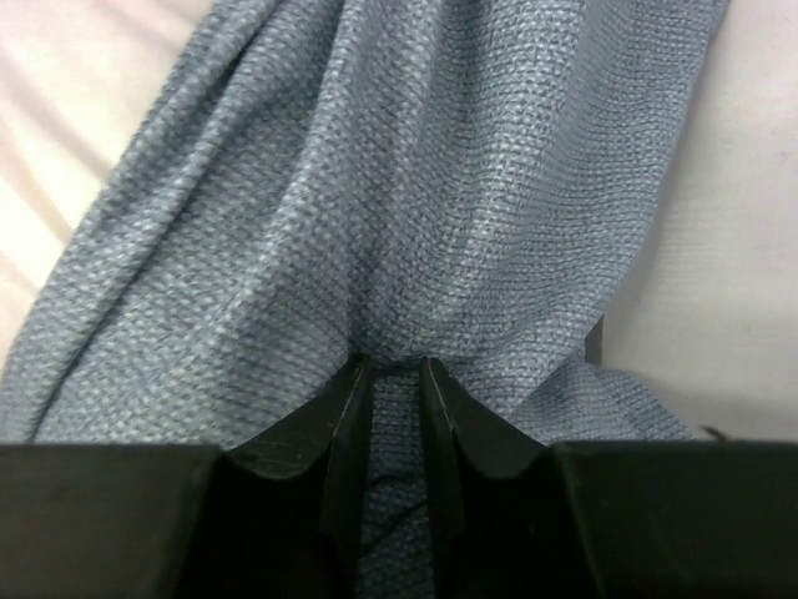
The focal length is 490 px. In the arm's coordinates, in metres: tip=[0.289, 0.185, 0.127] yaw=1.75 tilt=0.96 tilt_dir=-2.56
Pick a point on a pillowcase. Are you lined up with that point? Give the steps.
Pillowcase: at (374, 187)
Going straight down, the gripper lands at: (386, 359)
Gap right in the image: about 0.007 m (measured parallel to the ground, though from here the point appears left of the landing spot)
Gap up in the image: about 0.048 m
Image right, in the arm's axes = (cos(yaw), sin(yaw)) = (cos(1.75), sin(1.75)) = (-0.178, 0.984)
Image up, in the arm's axes = (-sin(yaw), cos(yaw)) = (-0.984, -0.178)
Move = gap right * image right + gap up * image up = 0.007 * (-0.178, 0.984) + 0.048 * (-0.984, -0.178) = (-0.048, -0.002) m
New position = tip + move = (0.289, 0.185) + (-0.048, -0.002) = (0.241, 0.183) m
Length of the move = sqrt((-0.048)^2 + (-0.002)^2) = 0.048 m
Lined up (within 0.02 m)? 0.048 >= 0.02, so no
